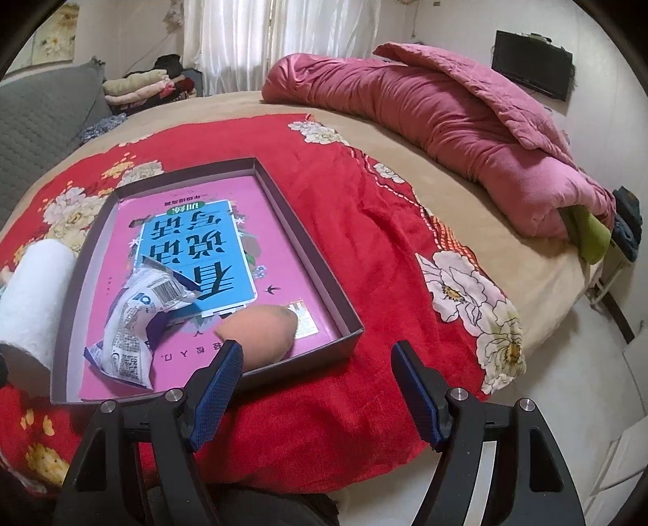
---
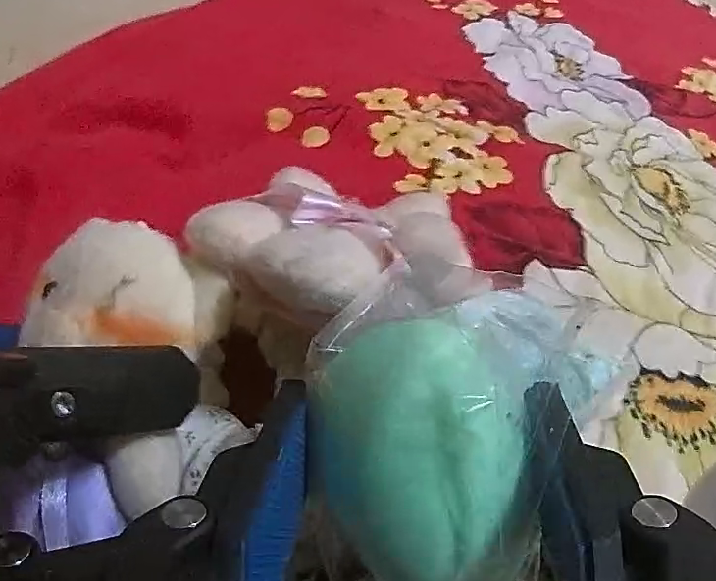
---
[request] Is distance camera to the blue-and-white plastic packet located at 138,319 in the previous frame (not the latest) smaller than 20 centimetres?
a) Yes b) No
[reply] a
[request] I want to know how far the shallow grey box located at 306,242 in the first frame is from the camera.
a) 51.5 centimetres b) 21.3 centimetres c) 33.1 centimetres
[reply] b
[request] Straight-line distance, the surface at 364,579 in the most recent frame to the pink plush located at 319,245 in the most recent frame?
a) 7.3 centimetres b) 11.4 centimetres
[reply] a
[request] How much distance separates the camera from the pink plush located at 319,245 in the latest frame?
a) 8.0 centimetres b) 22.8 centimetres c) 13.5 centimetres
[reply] c
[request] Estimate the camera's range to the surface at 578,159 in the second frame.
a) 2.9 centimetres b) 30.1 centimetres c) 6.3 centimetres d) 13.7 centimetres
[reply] b
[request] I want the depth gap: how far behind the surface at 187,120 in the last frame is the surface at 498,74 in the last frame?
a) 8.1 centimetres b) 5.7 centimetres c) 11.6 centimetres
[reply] a
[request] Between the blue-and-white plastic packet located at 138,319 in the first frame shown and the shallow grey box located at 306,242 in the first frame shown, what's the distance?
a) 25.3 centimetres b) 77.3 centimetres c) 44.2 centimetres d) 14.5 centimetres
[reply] d
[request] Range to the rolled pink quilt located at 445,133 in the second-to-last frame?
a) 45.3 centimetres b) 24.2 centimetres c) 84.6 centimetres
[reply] a
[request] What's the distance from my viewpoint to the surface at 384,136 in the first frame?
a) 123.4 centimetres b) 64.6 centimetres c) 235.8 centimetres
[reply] b
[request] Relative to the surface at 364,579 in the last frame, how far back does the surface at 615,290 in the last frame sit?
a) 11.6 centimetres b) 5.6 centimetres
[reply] a
